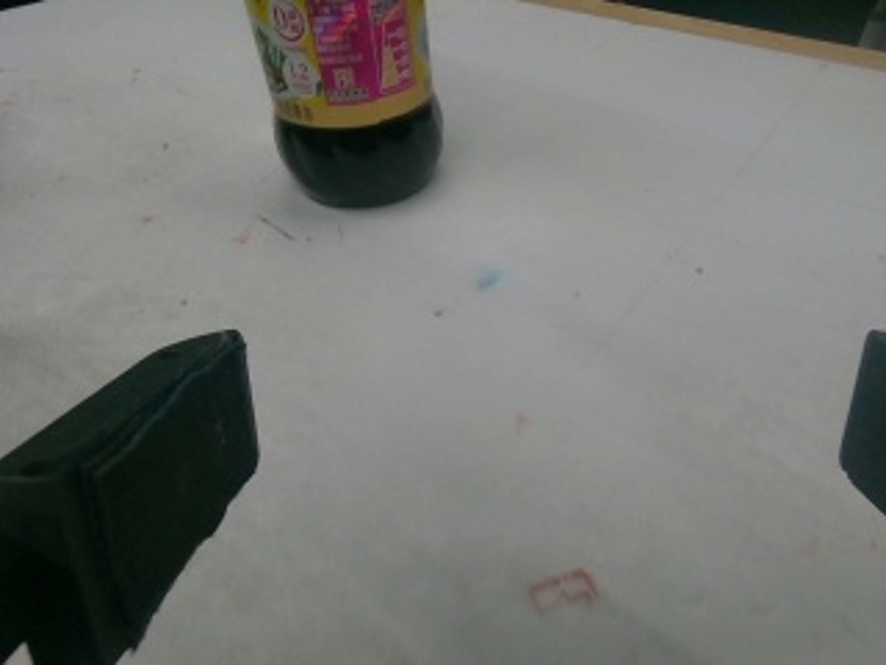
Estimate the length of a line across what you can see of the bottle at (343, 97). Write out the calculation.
Actual size ≈ 5.5 cm
Endpoints: (276, 108), (430, 85)
Apparent size = sqrt((430 - 276)^2 + (108 - 85)^2) = 156 px
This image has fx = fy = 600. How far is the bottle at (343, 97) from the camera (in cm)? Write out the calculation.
Depth = focal length * actual size / apparent size = 600 * 5.5 / 156 = 21.2 cm
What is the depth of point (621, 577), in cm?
13.0
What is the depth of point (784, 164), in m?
0.260
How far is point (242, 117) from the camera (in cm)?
29.6
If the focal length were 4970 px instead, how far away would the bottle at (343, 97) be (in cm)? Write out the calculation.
Depth = focal length * actual size / apparent size = 4970 * 5.5 / 156 = 175.2 cm
